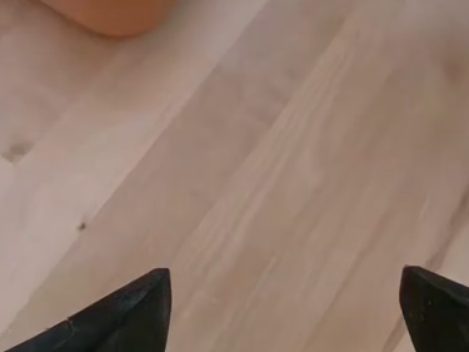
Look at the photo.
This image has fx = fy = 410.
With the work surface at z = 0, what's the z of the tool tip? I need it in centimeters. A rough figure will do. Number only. 12
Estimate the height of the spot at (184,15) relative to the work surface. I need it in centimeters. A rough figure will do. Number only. 0
